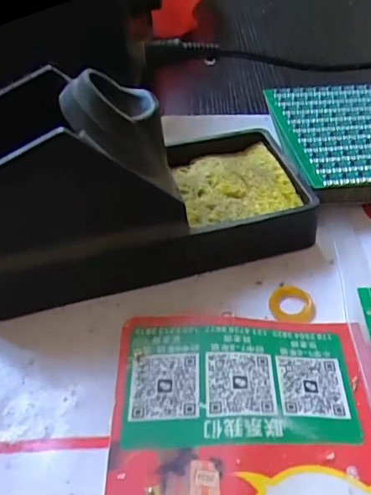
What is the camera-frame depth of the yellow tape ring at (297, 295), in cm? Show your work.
Opposite edges: (268, 306), (315, 306)
Real size parallel to the image plane ≈ 2.0 cm
Size in the image = 315 − 268 = 47 px
Focal length ≈ 490 px
Depth = focal length × real size ÷ size in the image = 490 × 2.0 ÷ 47 = 20.9 cm
